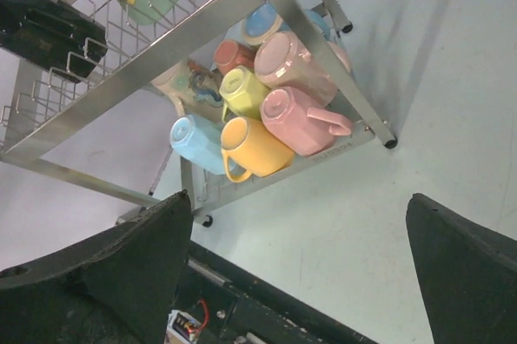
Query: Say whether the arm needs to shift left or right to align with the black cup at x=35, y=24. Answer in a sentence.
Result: To grasp the black cup at x=35, y=24, the jaws have to slide left.
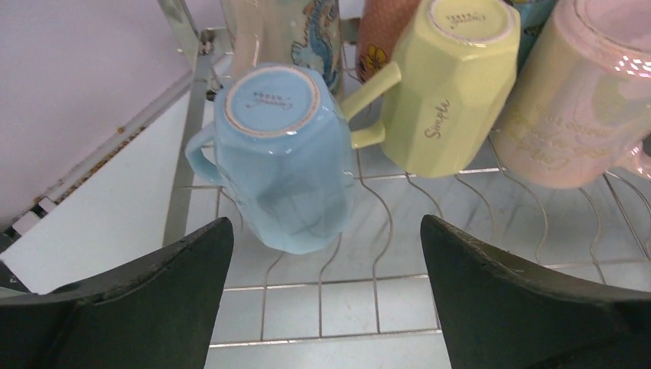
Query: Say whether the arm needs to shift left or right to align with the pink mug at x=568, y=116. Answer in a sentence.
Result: To grasp the pink mug at x=568, y=116, the jaws have to slide right.
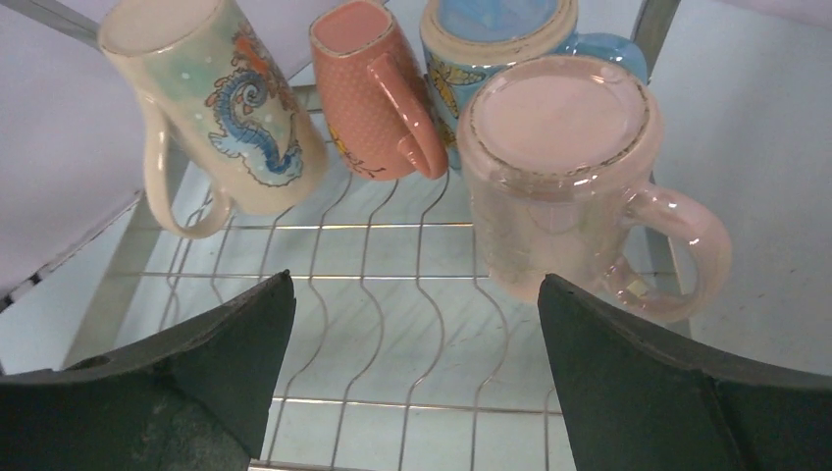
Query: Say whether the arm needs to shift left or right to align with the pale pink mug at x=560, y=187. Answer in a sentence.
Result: To grasp the pale pink mug at x=560, y=187, the jaws have to slide right.
